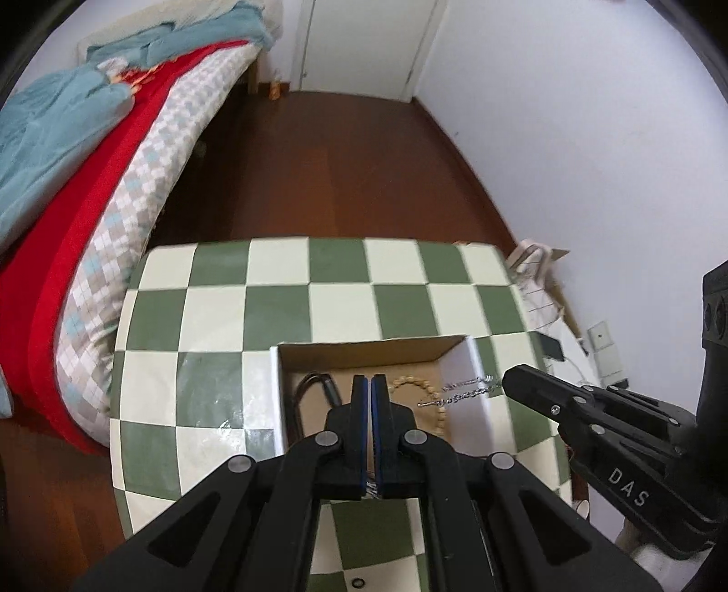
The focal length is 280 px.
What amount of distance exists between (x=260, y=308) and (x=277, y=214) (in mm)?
759

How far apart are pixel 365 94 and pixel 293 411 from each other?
7.424 ft

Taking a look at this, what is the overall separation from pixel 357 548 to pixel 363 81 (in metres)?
2.368

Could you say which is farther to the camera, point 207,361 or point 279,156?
point 279,156

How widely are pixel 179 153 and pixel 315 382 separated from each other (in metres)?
0.562

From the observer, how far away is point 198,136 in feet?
1.683

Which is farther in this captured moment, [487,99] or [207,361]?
[487,99]

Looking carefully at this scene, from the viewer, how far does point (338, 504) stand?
0.724 feet

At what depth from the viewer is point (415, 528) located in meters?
0.220

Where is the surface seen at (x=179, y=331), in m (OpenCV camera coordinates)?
(-0.208, 0.025, 0.261)

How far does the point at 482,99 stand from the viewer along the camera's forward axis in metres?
1.055

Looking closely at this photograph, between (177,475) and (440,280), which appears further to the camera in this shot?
(440,280)

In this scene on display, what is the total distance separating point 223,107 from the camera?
1287 mm

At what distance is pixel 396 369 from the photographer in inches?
11.70

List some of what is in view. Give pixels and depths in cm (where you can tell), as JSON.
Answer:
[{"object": "white cardboard box", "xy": [275, 392], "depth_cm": 19.3}, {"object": "green-and-cream checked table", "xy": [219, 328], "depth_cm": 27.4}, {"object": "black band", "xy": [314, 387]}, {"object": "wooden bead bracelet", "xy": [419, 383]}, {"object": "twisted silver chain", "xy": [460, 392]}, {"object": "small black ring", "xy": [358, 583]}]

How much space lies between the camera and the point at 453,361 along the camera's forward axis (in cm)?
27.8

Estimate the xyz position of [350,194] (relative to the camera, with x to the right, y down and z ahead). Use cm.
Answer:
(-6.5, -46.7, 107.2)

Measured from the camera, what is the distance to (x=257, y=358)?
271mm
